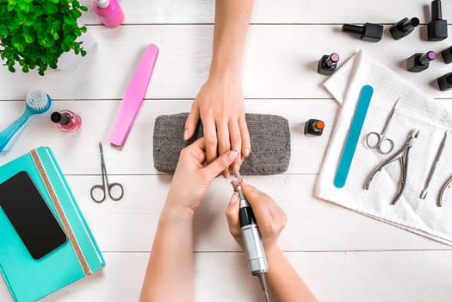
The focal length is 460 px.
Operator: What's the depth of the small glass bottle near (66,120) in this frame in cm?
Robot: 75.5
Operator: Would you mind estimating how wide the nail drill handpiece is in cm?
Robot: 2.5
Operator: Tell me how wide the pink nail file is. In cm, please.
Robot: 3.2
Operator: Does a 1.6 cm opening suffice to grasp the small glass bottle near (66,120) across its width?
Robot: no
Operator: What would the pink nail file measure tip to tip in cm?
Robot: 18.1
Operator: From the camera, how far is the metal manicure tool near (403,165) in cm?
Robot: 76.7
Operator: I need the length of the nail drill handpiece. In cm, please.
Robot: 14.0
